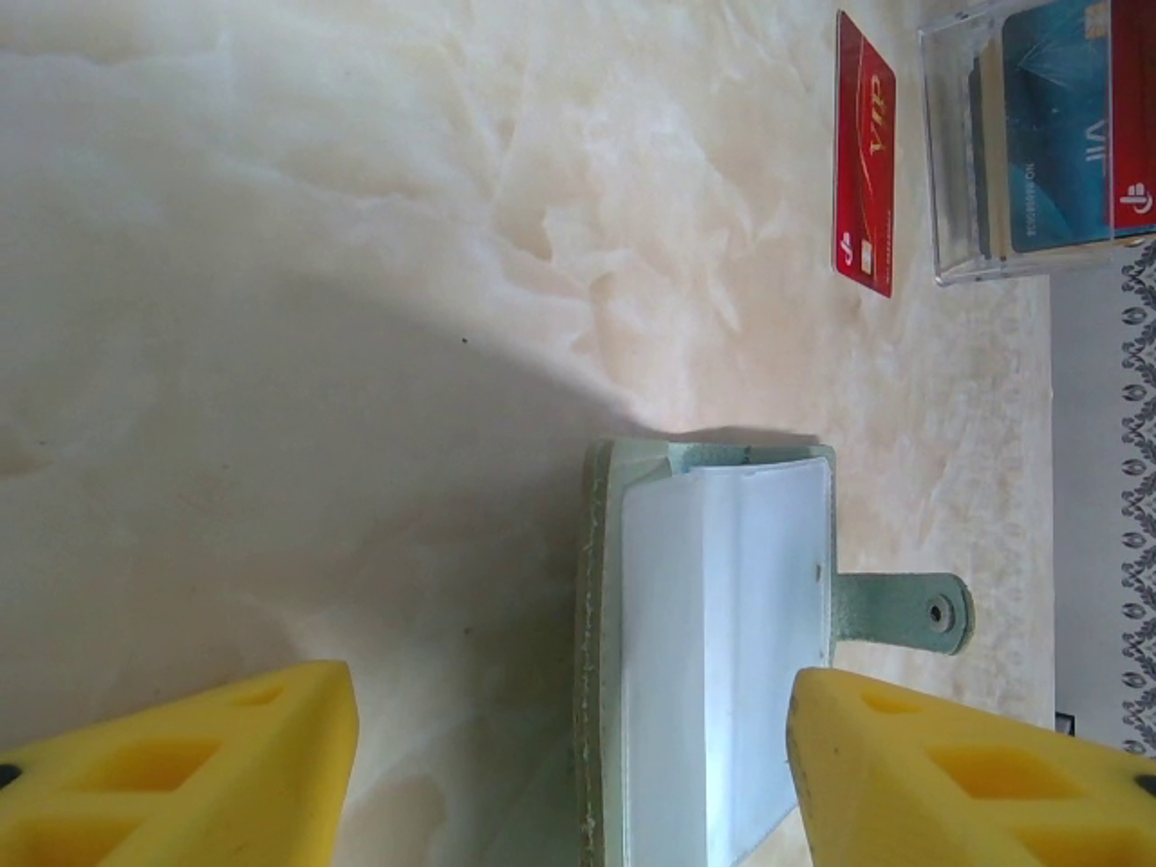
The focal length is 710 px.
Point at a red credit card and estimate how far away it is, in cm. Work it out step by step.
Location: (864, 80)
Endpoints: (862, 282), (867, 41)
Apparent size = √((867 - 862)² + (282 - 41)²) = 241 px
Actual size ≈ 8.4 cm
Distance from the camera = focal length · actual size / apparent size = 710 · 8.4 / 241 = 24.7 cm
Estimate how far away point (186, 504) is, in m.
0.086
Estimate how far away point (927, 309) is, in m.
0.299
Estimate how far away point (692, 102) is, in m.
0.166
